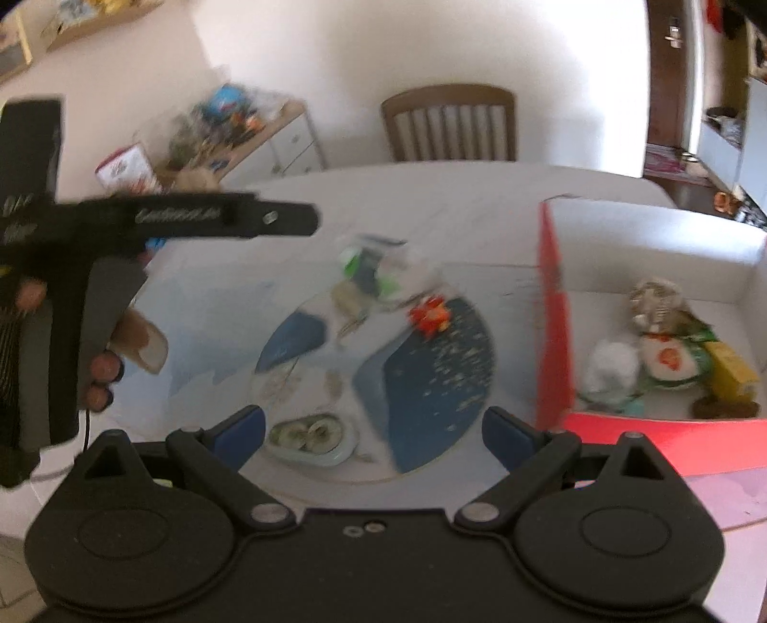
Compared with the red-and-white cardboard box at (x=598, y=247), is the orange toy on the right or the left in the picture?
Left.
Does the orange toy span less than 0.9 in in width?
No.
